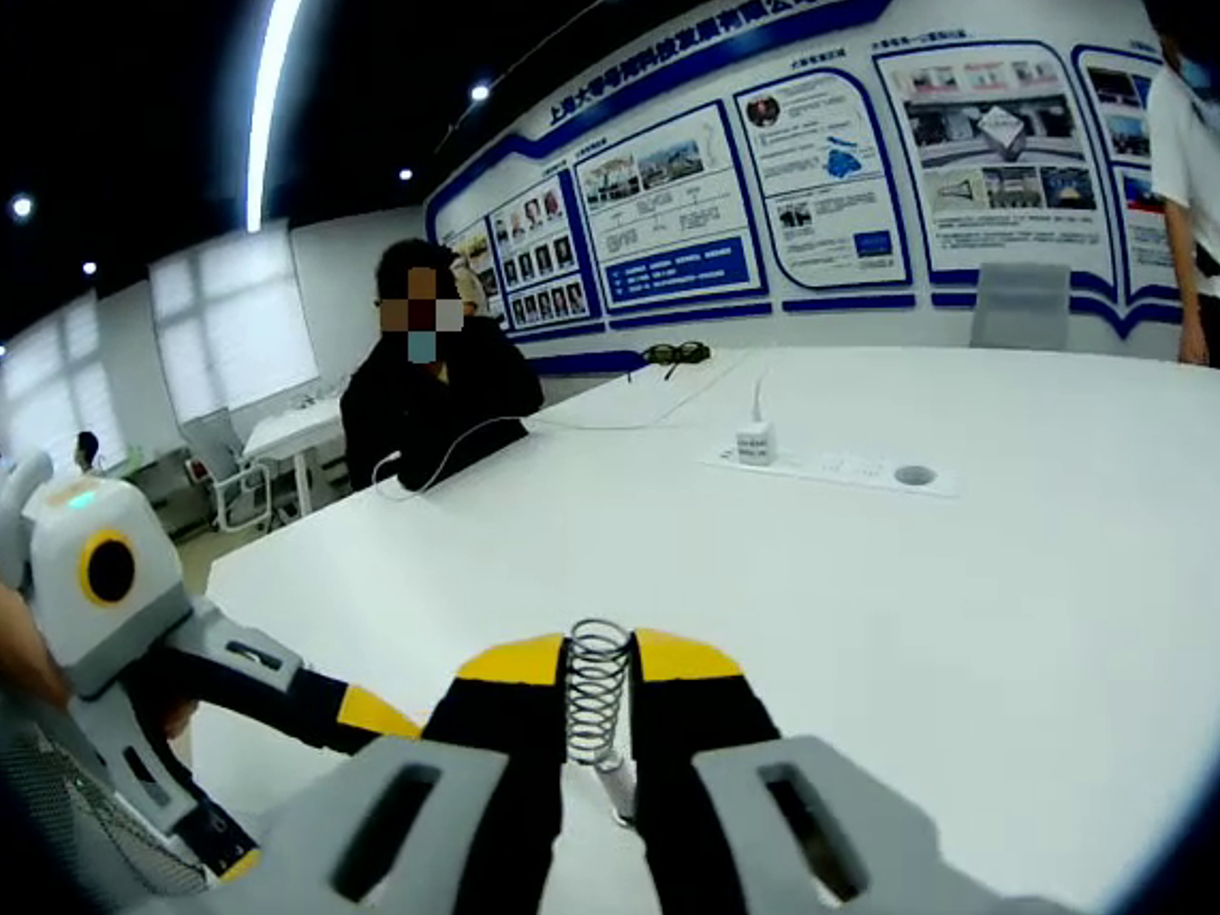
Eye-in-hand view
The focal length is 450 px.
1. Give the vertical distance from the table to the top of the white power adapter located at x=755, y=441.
0.042 m.
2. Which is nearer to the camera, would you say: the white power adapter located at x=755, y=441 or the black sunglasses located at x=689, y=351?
The white power adapter.
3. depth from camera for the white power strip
0.396 m.
